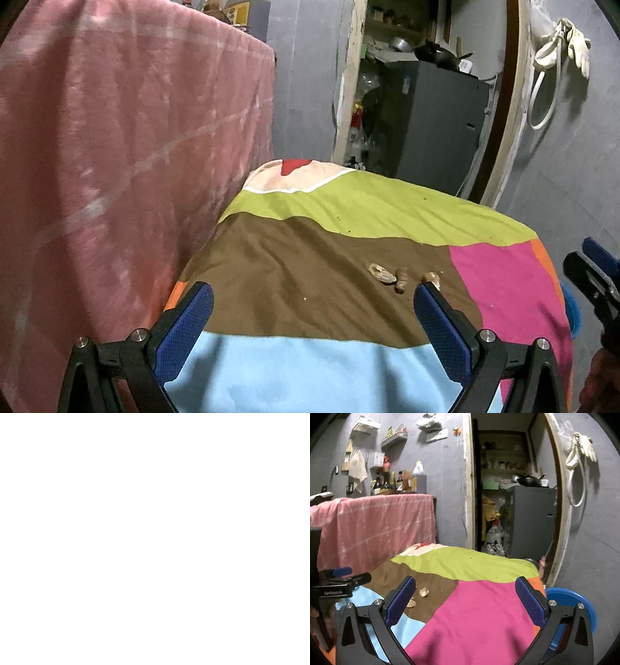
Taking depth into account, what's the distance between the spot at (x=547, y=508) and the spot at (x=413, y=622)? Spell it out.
fifty inches
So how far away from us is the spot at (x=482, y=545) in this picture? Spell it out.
sixty-nine inches
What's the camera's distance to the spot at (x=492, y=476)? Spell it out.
sixty-eight inches
